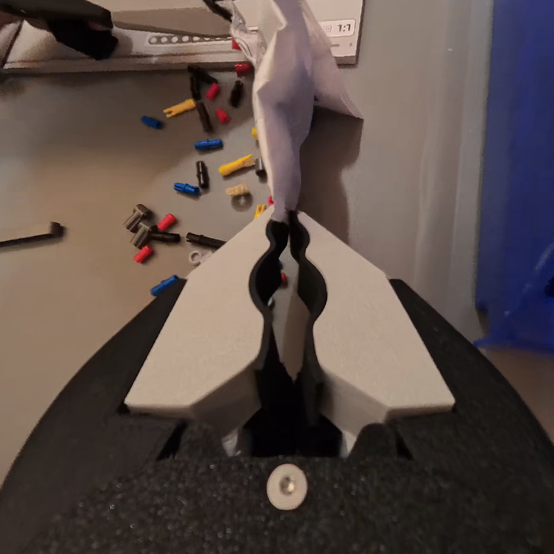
the bag at pixel (287, 90) range from camera = 4.2 in
the spot at pixel (552, 127) camera range = 2.6 in
the spot at pixel (412, 315) distance to camera = 3.3 in
depth order the spot at pixel (42, 182) vs the spot at pixel (183, 13) - farther = The spot at pixel (42, 182)
the spot at pixel (70, 141) distance from lens = 9.0 in
the spot at pixel (406, 418) depth = 2.5 in
the spot at pixel (69, 308) distance from viewpoint = 7.8 in
distance between the bag at pixel (287, 90) and the spot at pixel (183, 13) = 4.0 in
